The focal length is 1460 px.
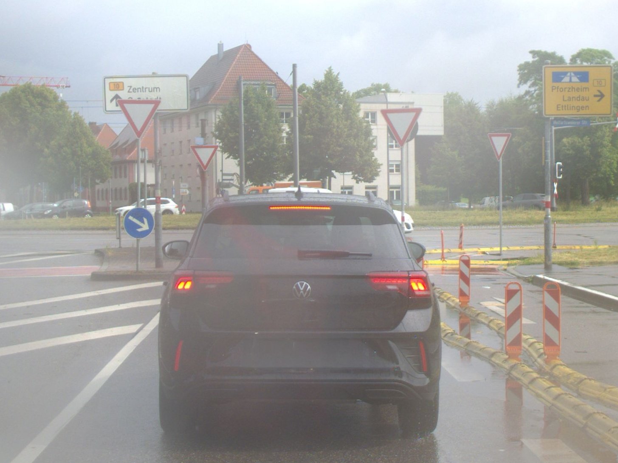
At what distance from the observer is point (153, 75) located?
31222 millimetres

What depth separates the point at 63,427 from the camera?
374 inches

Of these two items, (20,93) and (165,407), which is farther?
(20,93)

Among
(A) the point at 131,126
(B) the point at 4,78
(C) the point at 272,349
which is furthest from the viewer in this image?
(B) the point at 4,78

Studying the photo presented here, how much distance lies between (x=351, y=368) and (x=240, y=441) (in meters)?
0.78

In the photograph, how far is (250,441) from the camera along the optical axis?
8591 millimetres

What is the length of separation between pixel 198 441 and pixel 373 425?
104 centimetres

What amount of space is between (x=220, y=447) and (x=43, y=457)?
104cm

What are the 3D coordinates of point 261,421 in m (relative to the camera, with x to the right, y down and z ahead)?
(-0.28, 1.11, 8.55)

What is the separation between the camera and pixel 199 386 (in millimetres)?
8534

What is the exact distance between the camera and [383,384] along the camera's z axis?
854cm

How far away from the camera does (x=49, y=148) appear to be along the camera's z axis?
1062 inches

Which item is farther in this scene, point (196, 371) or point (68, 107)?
point (68, 107)

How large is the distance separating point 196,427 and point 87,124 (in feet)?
62.6

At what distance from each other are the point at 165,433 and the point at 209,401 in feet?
1.03

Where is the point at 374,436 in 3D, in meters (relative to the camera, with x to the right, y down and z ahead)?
(0.39, 1.20, 8.62)

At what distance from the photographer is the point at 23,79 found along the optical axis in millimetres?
30855

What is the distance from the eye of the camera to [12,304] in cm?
2147

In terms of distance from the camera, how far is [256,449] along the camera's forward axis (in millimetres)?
8512

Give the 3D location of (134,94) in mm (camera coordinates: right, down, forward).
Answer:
(-3740, -2929, 31154)

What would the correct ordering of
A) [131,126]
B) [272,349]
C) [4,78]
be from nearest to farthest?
[272,349] → [131,126] → [4,78]

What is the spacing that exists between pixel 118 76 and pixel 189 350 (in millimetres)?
23236

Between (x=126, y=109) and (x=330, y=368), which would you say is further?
(x=126, y=109)
